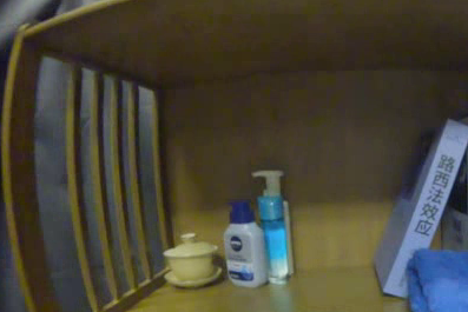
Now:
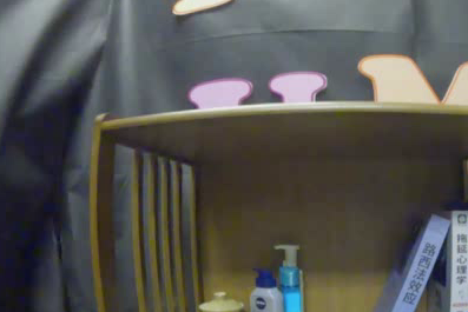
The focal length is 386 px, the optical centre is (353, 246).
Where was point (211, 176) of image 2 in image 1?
[178, 102]
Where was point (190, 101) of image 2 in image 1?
hidden
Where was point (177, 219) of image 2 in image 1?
[134, 150]
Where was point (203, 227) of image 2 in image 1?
[170, 162]
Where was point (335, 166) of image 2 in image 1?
[323, 81]
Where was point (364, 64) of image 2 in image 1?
out of view
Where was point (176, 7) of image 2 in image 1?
out of view
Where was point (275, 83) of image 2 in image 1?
out of view
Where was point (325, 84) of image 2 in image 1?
out of view
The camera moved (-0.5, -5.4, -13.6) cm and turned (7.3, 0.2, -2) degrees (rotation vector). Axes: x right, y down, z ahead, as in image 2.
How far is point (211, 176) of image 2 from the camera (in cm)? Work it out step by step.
Match in image 1: (178, 102)
Lens distortion: too large to triangulate
Depth by eye ≈ 74.1 cm
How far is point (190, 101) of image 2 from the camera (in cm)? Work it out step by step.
Match in image 1: hidden, so can't triangulate
Depth by eye ≈ 76.2 cm
